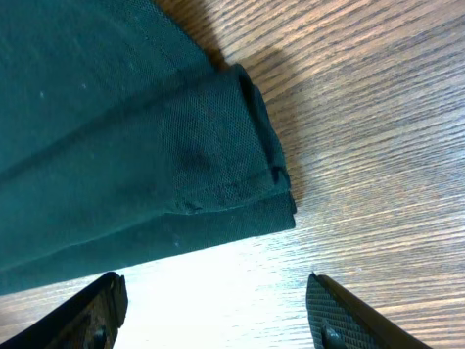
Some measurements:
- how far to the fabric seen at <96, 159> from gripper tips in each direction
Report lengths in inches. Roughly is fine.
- 3 inches to the left, 0 inches up, 3 inches forward
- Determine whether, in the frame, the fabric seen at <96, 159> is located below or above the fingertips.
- above
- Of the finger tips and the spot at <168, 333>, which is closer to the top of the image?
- the finger tips
